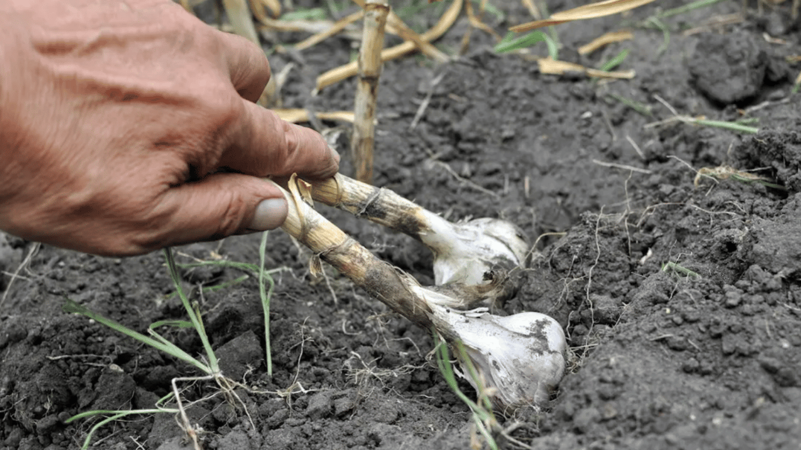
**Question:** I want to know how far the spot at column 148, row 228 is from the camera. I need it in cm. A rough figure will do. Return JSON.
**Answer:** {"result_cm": 34}

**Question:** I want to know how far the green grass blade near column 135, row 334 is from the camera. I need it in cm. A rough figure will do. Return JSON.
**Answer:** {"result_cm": 38}

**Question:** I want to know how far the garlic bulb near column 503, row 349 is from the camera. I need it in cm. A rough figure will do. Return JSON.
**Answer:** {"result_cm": 38}

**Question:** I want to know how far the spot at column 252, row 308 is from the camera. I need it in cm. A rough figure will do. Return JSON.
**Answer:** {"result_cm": 42}

